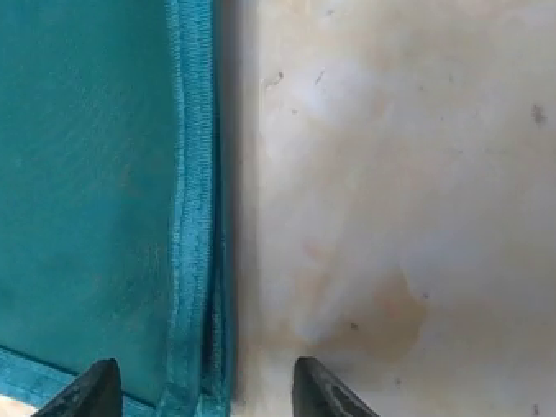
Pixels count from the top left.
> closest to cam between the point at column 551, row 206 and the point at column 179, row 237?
I'd say the point at column 551, row 206.
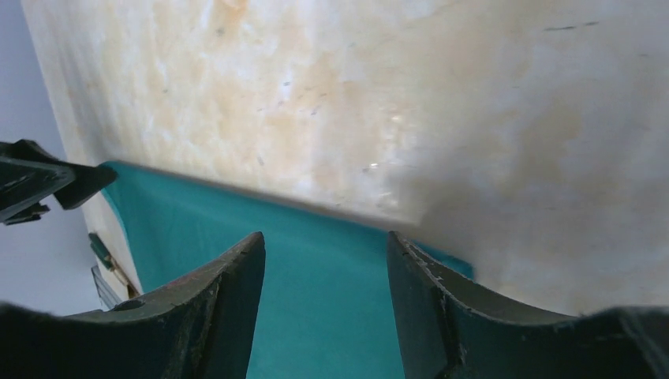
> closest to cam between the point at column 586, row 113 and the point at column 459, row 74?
I'd say the point at column 586, row 113.
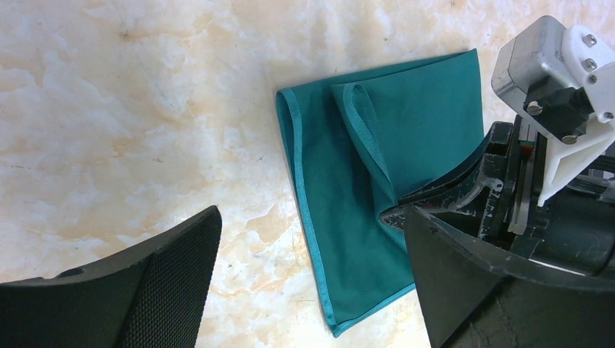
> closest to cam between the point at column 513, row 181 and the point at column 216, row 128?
I'd say the point at column 513, row 181.
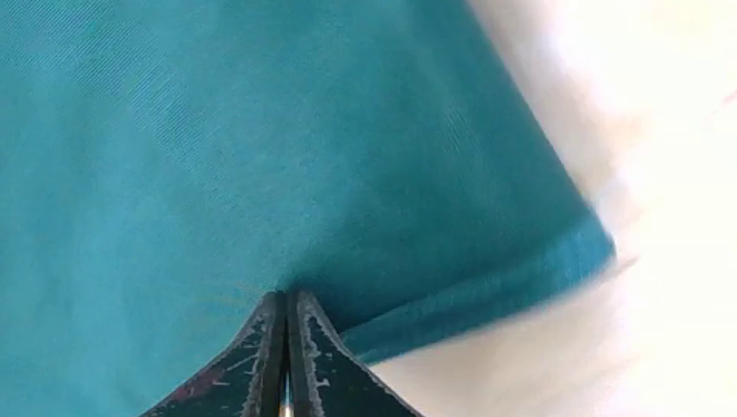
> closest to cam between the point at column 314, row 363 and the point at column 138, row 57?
I'd say the point at column 314, row 363.
